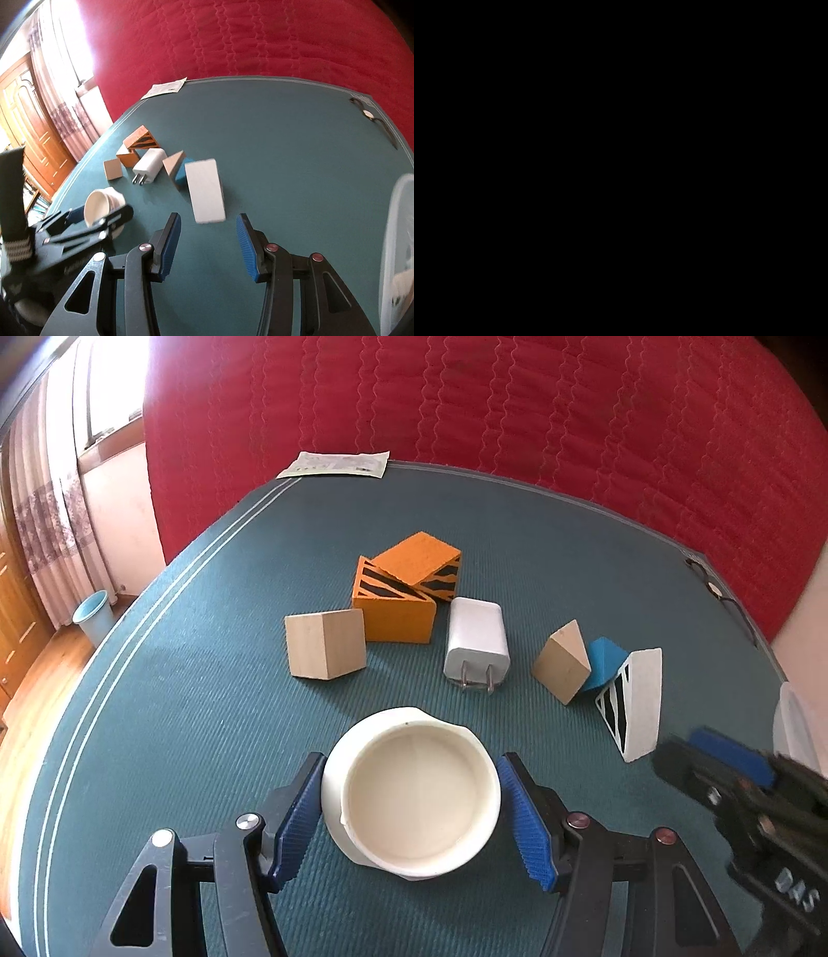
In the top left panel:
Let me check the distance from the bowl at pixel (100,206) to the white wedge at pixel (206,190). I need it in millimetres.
About 131 mm.

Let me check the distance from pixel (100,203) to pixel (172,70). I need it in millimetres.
About 524 mm.

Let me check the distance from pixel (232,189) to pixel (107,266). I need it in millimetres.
About 139 mm.

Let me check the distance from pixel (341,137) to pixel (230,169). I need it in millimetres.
About 194 mm.

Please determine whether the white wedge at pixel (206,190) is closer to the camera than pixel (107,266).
No.

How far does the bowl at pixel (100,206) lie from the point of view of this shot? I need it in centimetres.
About 15.8 cm.

